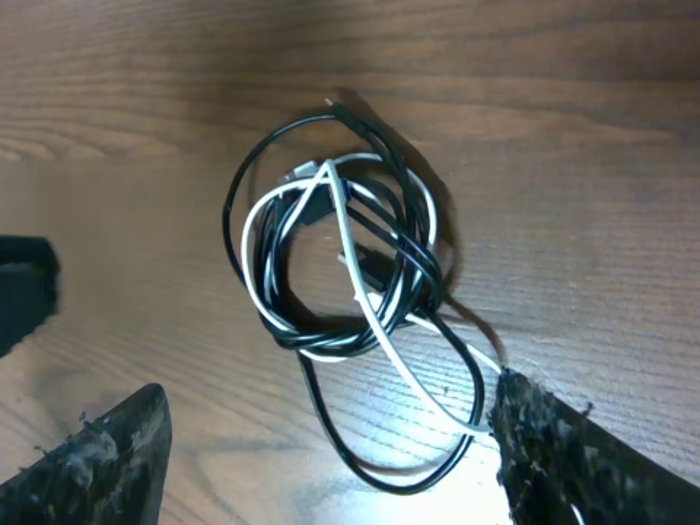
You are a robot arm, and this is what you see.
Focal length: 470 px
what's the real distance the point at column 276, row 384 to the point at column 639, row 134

Approx. 23.0 cm.

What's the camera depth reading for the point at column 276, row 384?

Approx. 29.5 cm.

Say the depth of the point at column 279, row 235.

Approx. 27.6 cm.

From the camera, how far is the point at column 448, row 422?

Approx. 23.2 cm.

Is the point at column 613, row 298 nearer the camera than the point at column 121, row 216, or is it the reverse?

The point at column 613, row 298.

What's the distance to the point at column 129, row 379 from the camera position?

Approx. 36.1 cm.

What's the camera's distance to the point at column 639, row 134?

Approx. 20.6 cm.

